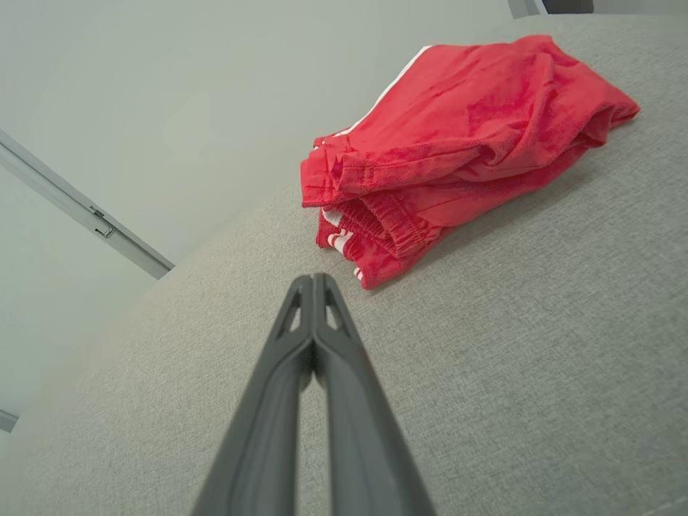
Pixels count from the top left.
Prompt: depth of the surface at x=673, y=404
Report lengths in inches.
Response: about 5.6 inches

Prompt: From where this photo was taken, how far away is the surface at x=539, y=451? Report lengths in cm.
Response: about 15.7 centimetres

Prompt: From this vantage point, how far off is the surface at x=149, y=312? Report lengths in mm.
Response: about 427 millimetres

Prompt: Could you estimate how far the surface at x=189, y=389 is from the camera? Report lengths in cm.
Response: about 27.8 centimetres

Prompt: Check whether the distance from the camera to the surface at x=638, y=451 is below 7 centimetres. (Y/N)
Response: N

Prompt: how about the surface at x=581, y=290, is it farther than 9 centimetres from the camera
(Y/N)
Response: Y

